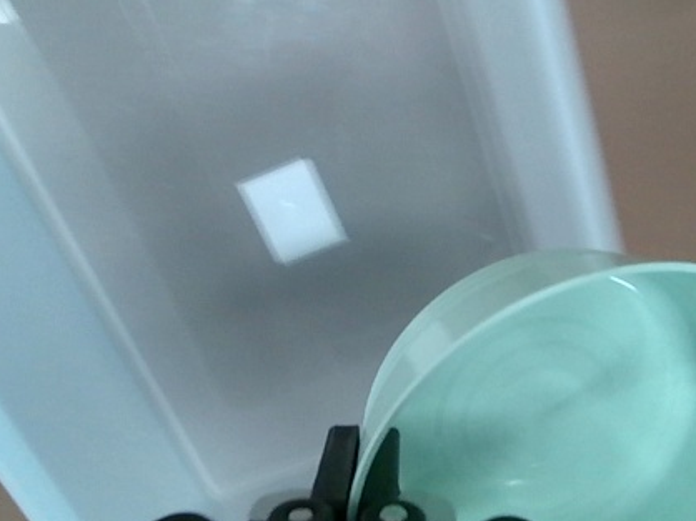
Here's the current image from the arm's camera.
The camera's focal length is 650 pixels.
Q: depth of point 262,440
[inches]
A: 14.7 in
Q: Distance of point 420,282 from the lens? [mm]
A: 339 mm
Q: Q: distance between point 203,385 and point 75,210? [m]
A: 0.113 m
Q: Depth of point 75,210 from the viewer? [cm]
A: 32.1 cm
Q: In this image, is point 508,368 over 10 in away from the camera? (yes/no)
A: no
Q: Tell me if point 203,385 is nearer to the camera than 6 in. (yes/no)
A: no
